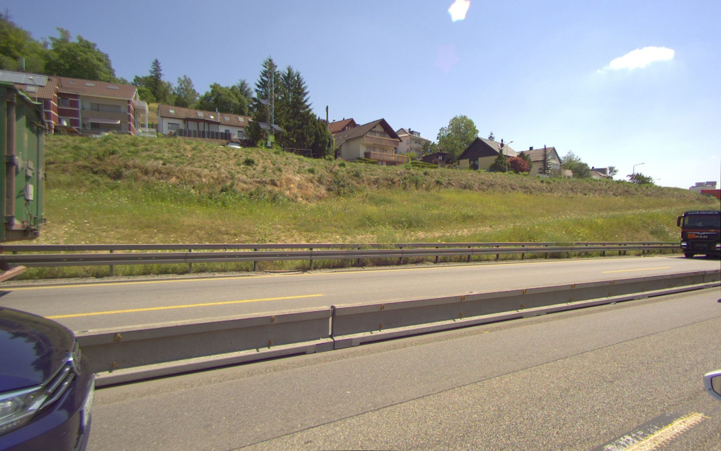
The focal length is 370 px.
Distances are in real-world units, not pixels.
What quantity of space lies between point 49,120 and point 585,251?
25367mm

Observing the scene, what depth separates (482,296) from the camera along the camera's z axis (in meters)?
6.05

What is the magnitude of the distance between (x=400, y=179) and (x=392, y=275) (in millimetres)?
37526

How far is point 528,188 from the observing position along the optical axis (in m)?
57.8

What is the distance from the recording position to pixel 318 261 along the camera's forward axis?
13.9 meters

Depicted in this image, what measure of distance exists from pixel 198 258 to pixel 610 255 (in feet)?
72.2

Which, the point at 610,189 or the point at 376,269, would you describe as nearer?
the point at 376,269

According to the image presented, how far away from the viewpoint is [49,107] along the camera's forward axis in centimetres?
653

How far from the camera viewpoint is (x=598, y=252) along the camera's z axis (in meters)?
23.4

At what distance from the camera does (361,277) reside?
35.7 ft

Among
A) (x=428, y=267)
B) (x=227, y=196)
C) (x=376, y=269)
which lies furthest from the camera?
(x=227, y=196)

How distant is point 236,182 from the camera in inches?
1274

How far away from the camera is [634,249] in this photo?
26.4 metres

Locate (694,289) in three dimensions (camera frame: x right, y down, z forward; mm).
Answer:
(8594, 1532, 9603)

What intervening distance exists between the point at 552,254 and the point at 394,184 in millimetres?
26001

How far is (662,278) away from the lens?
9628 mm

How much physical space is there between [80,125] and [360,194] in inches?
1293

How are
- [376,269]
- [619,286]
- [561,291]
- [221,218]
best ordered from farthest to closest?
[221,218]
[376,269]
[619,286]
[561,291]

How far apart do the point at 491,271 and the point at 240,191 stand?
2332cm

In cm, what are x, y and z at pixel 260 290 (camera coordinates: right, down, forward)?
(-230, 133, 822)

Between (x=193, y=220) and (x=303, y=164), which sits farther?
(x=303, y=164)

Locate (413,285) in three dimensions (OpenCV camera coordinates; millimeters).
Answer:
(1318, 1437, 9758)

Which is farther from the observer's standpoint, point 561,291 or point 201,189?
point 201,189
